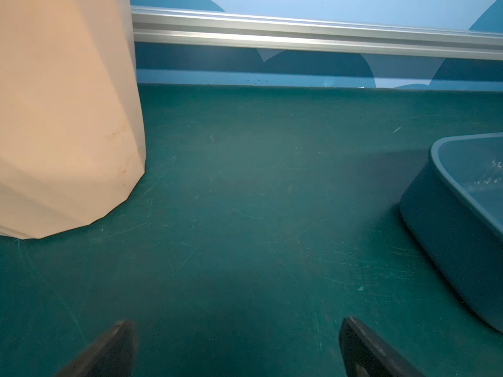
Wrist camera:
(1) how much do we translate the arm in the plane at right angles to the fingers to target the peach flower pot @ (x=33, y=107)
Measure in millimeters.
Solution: Left: 99 mm; up: 76 mm.
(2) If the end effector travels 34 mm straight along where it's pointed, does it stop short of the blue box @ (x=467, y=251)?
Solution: Yes.
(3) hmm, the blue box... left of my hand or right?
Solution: Right.
